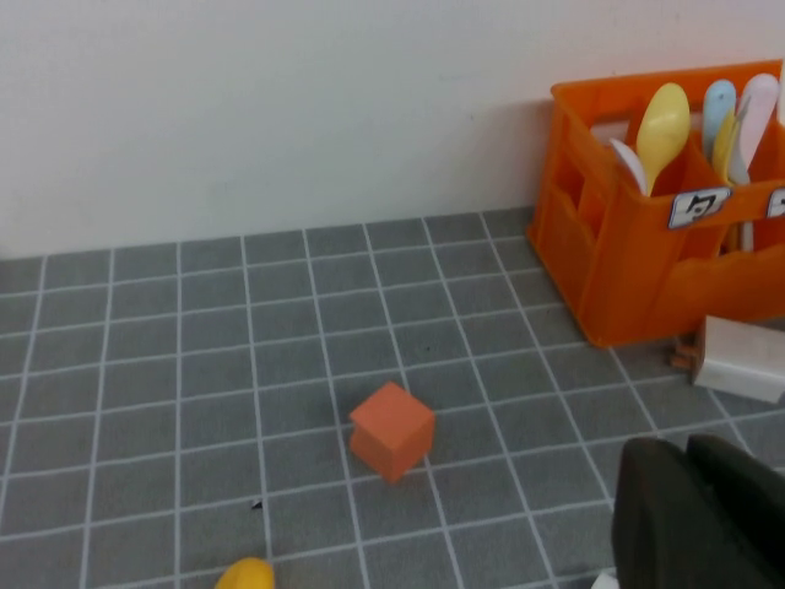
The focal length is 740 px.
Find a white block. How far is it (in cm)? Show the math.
Pixel: (742, 361)
Edges: (724, 392), (740, 323)
Apparent size = √((740 - 724)² + (392 - 323)²) = 71 px
Physical size ≈ 5.1 cm
Distance from the camera = focal length · physical size / apparent size = 740 · 5.1 / 71 = 53.2 cm
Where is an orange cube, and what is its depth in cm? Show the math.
Pixel: (393, 428)
Edges: (364, 463), (418, 398)
Apparent size = √((418 - 364)² + (463 - 398)²) = 85 px
Physical size ≈ 5.2 cm
Distance from the camera = focal length · physical size / apparent size = 740 · 5.2 / 85 = 45.3 cm
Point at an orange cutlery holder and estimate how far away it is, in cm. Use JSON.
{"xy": [612, 284], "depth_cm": 48.8}
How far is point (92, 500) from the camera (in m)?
0.437
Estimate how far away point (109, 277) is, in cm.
57.5
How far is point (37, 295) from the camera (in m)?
0.561
